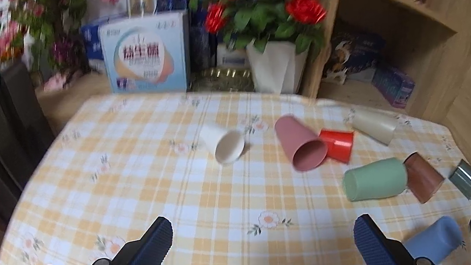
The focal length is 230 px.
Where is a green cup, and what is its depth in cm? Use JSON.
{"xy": [382, 179], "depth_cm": 33.6}
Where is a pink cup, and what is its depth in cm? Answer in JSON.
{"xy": [302, 159], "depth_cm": 42.1}
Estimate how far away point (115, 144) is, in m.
0.406
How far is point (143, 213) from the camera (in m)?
0.306
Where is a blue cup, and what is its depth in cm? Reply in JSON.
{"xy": [441, 238], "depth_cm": 20.4}
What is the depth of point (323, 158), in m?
0.403
